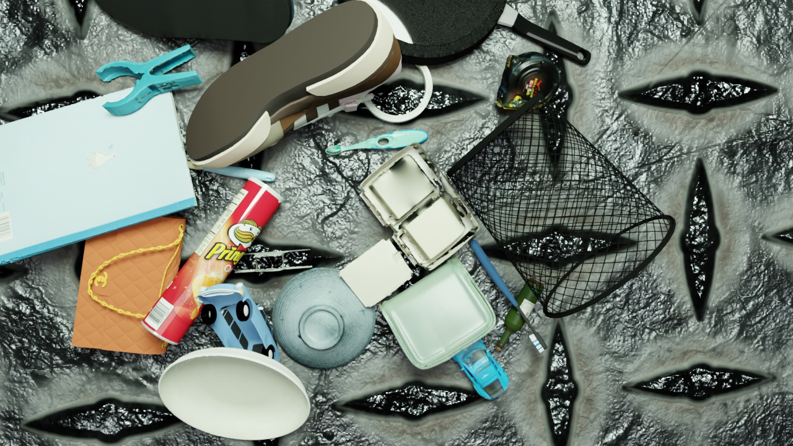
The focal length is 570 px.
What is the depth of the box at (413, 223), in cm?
72.2
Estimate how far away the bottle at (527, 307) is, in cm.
75.6
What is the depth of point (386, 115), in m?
0.726
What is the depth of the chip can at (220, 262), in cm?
69.1
